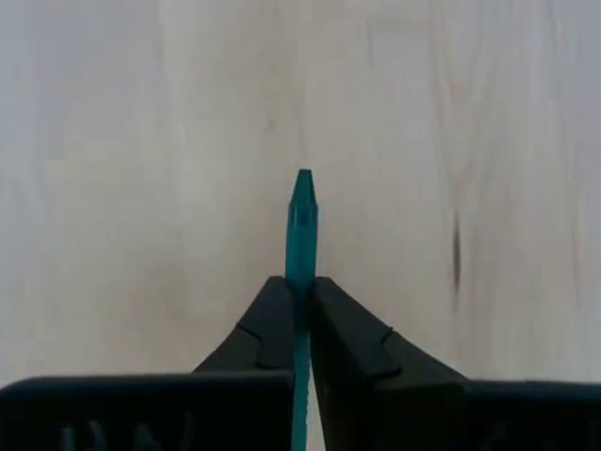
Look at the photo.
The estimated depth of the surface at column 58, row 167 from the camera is 13.9cm.
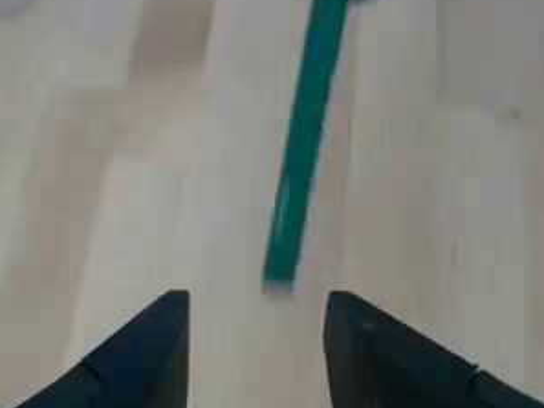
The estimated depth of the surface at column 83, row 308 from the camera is 31.5cm.
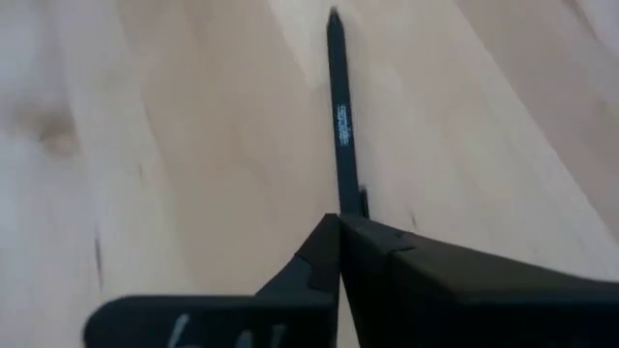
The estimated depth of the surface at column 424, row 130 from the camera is 15.9cm.
